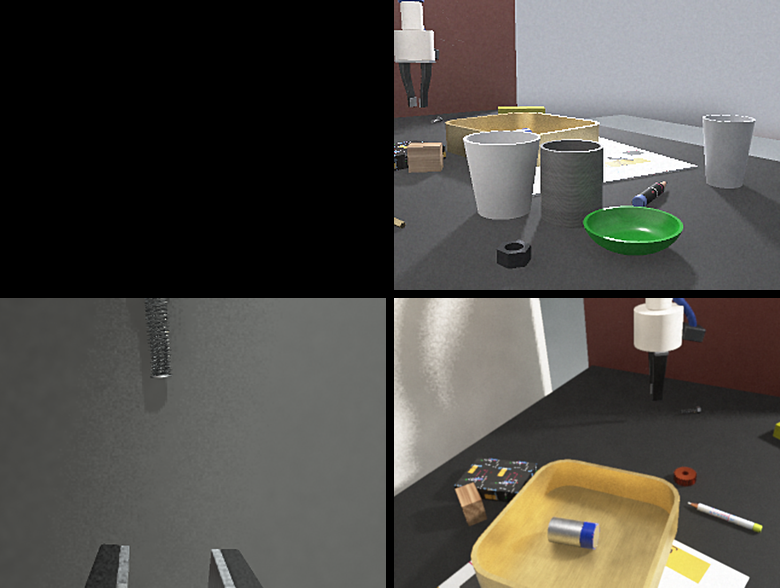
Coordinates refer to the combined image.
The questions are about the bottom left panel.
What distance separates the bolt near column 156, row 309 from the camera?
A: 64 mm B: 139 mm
B
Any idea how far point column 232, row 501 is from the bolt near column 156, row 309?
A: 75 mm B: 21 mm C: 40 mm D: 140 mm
A
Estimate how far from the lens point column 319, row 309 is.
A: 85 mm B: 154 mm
B
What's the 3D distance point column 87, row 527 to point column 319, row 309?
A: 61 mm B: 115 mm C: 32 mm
B
